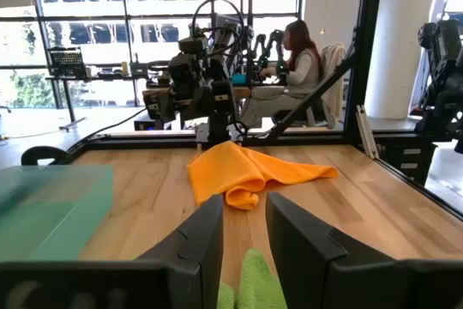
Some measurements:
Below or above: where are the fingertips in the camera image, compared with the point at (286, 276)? above
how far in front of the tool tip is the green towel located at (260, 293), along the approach around 126 millimetres
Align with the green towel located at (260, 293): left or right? right
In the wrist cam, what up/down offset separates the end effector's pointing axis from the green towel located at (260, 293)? 176 millimetres down
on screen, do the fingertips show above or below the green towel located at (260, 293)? above
